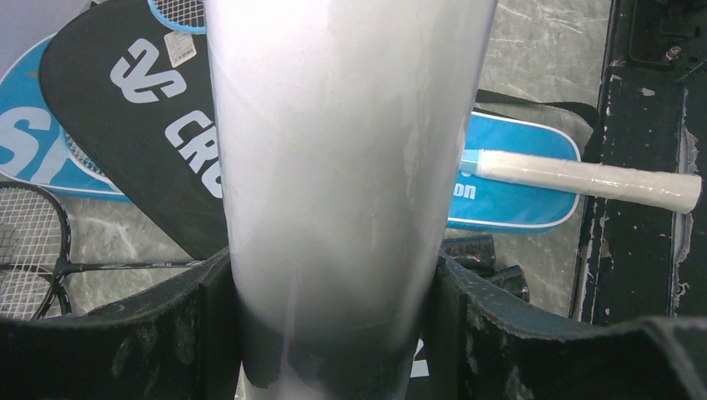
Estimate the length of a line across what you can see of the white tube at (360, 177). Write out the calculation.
Physical size ≈ 5.4 cm
Endpoints: (222, 177), (455, 177)
Size in the image = 455 - 222 = 233 px
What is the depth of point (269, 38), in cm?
6.1
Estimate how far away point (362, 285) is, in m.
0.085
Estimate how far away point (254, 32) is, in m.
0.062
